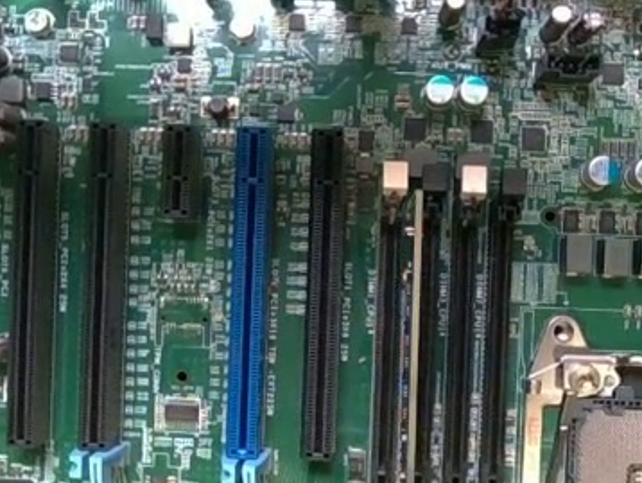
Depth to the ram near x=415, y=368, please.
Looks like 192 mm.

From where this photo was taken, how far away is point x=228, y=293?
202 mm.

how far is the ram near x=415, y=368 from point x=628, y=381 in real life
About 61 mm, straight-line.

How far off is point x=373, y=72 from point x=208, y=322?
Best guess: 85 mm.

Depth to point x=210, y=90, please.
Somewhere near 206 mm.

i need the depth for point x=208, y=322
202 mm from the camera.

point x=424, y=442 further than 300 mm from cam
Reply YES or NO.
NO

